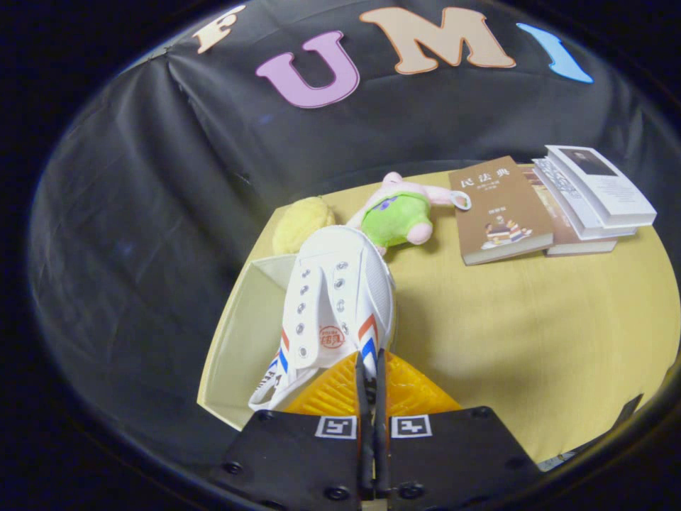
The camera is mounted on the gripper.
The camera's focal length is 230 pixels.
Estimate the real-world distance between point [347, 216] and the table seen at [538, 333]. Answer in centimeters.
~52.7cm
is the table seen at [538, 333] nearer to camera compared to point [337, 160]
yep
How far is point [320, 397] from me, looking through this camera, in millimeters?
~89mm
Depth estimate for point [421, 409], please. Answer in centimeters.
~7.2cm
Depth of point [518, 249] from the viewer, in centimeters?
~29.2cm
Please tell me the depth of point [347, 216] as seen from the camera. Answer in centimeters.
~60.7cm
